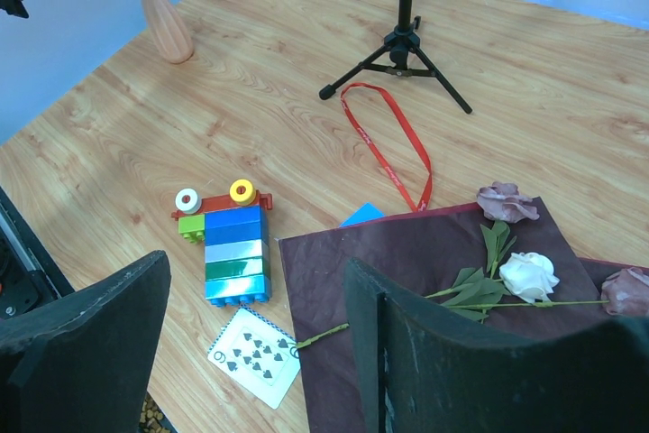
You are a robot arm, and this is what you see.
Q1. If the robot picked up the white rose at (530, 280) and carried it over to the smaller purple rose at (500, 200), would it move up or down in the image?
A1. up

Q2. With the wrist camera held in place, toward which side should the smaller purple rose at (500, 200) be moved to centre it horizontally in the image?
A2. left

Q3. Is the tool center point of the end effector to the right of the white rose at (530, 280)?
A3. No

